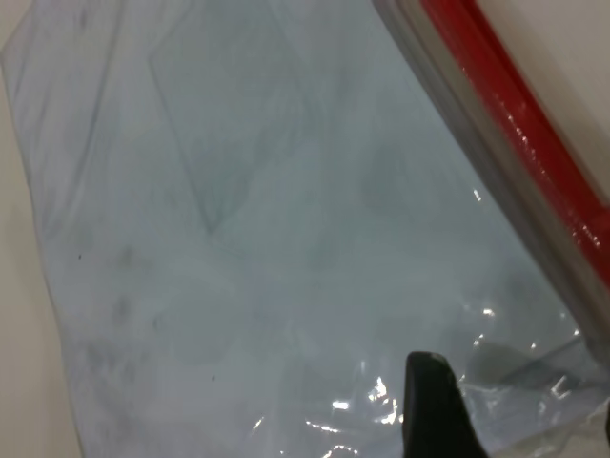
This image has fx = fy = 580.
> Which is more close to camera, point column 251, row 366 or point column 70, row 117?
Point column 251, row 366.
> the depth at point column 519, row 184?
15.6 cm.
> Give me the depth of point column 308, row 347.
19.8 cm.
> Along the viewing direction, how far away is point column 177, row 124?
25.1 cm.
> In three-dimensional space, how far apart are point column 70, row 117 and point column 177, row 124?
8.9 cm.
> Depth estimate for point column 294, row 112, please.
20.9 cm.
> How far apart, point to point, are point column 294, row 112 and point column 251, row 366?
9.5 cm.
